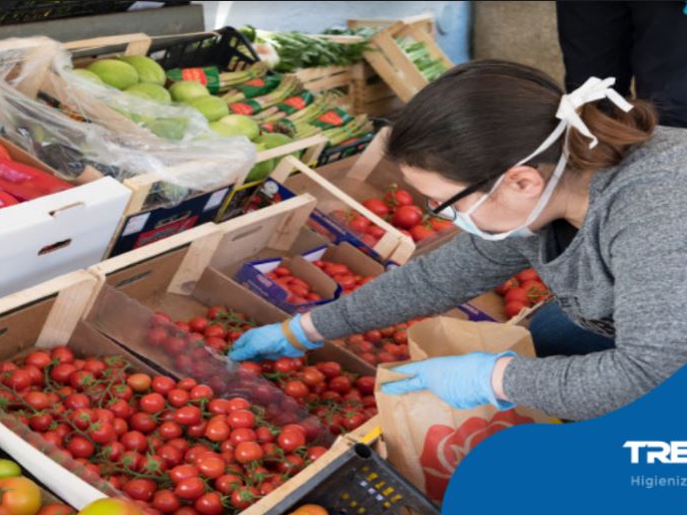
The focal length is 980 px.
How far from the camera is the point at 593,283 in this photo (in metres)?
1.92

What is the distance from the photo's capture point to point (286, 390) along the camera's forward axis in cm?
247

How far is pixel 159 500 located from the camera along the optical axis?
201cm

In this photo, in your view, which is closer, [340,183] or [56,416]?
[56,416]

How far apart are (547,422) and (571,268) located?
0.38 m

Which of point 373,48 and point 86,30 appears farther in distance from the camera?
point 373,48

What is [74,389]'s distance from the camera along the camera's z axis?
2301mm

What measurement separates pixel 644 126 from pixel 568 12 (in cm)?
287

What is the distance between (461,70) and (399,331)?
4.25 ft

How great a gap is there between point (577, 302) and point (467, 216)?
14.0 inches

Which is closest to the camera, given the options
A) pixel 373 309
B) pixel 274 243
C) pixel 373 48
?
pixel 373 309

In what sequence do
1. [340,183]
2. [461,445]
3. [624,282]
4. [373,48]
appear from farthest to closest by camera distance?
1. [373,48]
2. [340,183]
3. [461,445]
4. [624,282]

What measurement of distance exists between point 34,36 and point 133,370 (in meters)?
1.60

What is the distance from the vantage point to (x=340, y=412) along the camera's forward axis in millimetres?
2430

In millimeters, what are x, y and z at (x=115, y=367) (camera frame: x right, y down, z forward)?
(-548, 265, 2360)

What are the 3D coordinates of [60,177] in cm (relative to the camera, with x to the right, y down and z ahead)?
(-79, -22, 276)

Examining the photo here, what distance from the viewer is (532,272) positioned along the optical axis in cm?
358

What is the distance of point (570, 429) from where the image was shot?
1.57 meters

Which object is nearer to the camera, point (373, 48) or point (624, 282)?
point (624, 282)

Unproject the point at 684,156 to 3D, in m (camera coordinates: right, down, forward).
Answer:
(0.60, -0.18, 1.72)

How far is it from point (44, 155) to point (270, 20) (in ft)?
10.4

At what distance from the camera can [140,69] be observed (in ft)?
12.2

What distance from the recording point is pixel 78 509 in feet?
5.86
